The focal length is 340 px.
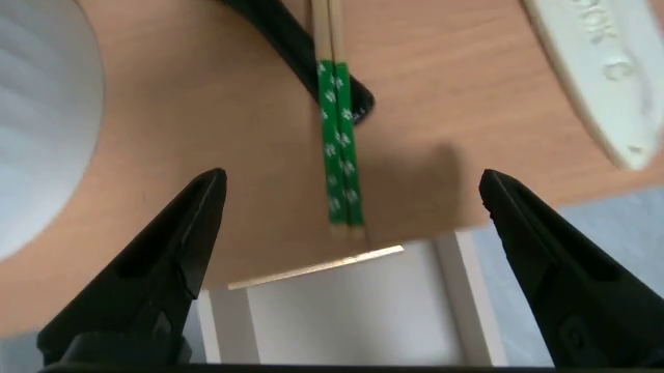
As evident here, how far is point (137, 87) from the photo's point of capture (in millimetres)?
177

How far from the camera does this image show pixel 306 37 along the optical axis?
163 mm

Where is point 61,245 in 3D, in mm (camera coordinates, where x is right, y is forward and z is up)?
(-134, 167, -30)

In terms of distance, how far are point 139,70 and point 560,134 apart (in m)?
0.212

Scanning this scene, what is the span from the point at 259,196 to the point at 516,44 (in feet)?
0.480

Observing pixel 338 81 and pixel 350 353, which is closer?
pixel 338 81

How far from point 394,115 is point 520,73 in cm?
6.4

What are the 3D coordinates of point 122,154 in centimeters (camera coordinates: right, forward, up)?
(-10.6, 17.2, 1.6)

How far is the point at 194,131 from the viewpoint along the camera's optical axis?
173 mm

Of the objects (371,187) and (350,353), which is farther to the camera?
(350,353)

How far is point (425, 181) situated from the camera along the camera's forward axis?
159mm

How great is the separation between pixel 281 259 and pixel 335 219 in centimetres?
3.2

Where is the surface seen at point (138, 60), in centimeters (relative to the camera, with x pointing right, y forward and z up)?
(-10.2, 17.8, 6.6)

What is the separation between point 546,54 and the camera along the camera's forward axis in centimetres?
16.2

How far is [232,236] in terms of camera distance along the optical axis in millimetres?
162

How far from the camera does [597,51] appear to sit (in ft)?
0.500

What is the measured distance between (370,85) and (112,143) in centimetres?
13.5

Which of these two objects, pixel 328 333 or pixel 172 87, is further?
pixel 328 333

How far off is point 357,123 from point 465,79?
5.8 cm

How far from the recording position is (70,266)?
165mm

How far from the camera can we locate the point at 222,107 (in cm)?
17.4
